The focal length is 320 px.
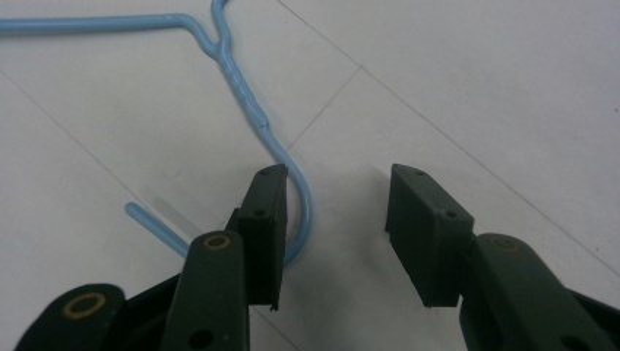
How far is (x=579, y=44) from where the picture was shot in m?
0.11

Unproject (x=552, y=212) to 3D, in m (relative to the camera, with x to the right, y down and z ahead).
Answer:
(0.085, 0.013, 0.110)

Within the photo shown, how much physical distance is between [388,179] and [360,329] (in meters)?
0.05

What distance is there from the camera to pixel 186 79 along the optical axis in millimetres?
121

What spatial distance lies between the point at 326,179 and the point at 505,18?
0.09m

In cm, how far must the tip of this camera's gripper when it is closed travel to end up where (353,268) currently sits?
2.8

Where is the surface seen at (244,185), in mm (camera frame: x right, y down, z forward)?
(-24, 4, 117)

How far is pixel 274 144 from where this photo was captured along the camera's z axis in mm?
117

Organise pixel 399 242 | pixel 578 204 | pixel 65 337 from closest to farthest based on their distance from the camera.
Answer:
pixel 65 337 → pixel 399 242 → pixel 578 204

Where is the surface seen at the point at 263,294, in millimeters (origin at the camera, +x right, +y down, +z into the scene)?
(-11, 28, 74)

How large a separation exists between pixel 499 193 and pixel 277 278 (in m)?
0.09

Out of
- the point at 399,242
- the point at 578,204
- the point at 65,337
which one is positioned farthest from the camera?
the point at 578,204

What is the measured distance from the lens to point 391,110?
116 mm

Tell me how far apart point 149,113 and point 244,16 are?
52 mm

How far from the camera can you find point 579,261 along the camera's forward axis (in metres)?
0.11

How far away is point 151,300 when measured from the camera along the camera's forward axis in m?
0.06

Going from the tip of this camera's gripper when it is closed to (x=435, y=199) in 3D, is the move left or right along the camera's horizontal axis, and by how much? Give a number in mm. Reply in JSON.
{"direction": "right", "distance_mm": 20}

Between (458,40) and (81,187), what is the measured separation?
152 millimetres

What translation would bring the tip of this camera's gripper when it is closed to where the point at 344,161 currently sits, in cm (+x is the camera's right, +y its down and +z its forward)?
(0.4, -1.1, 0.3)

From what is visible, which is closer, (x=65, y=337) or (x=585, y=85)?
(x=65, y=337)

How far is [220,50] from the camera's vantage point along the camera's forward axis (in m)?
0.12

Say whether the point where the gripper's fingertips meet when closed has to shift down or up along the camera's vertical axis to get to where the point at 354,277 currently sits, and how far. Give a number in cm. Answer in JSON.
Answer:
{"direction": "down", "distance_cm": 3.0}

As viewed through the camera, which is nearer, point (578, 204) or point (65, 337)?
point (65, 337)

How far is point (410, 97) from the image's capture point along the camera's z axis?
116 millimetres

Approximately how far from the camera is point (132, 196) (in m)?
0.12

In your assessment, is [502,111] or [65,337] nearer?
[65,337]
